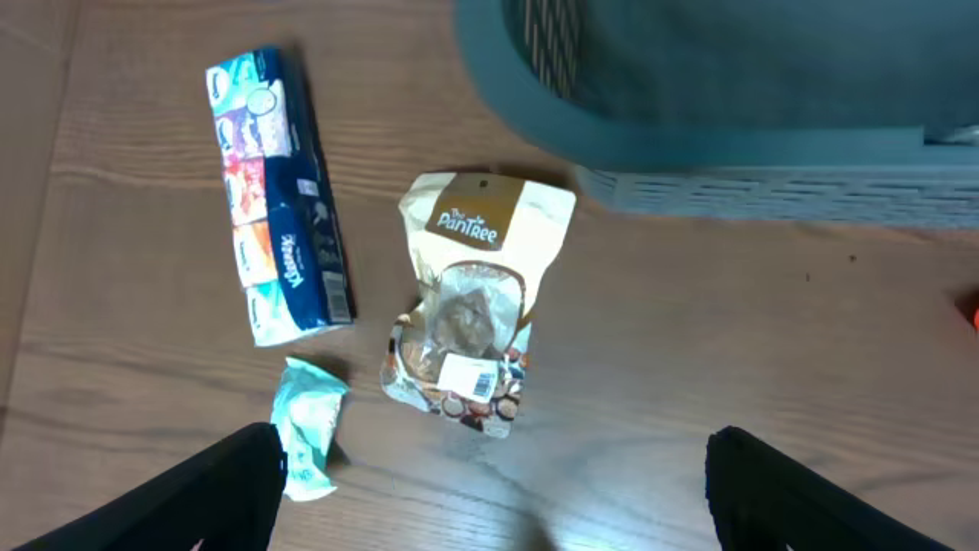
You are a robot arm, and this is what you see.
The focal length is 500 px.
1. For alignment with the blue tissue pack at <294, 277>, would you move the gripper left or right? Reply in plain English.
Going by the photo, left.
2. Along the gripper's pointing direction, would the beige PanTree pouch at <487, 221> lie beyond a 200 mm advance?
yes
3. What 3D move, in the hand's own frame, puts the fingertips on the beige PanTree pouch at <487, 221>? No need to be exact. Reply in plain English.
Shift 5 mm left, 67 mm down and 316 mm forward.
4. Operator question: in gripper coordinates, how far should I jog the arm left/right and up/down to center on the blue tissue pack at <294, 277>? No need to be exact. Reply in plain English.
To line the gripper up with the blue tissue pack at <294, 277> in its own frame, it should move 168 mm left and 114 mm down.
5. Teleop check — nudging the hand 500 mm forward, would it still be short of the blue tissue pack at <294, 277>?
no
